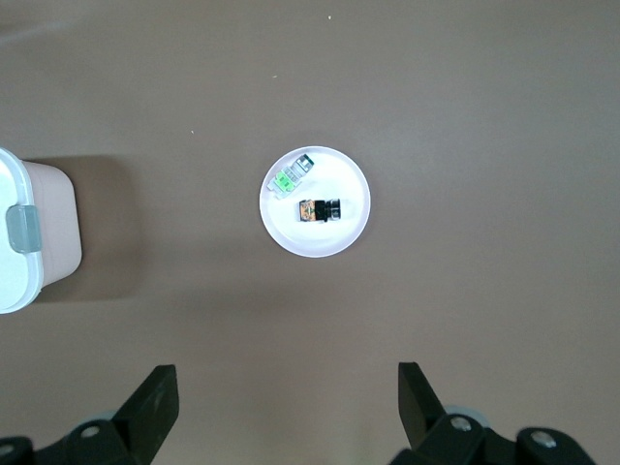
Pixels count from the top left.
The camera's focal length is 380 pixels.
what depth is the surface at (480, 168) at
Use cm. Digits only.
62.3
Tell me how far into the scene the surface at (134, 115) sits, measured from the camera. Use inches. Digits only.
25.1
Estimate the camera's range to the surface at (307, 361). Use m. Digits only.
0.674
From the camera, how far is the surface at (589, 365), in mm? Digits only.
652
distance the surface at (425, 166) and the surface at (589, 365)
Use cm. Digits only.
45.6
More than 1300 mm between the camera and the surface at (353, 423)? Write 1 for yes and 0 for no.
0
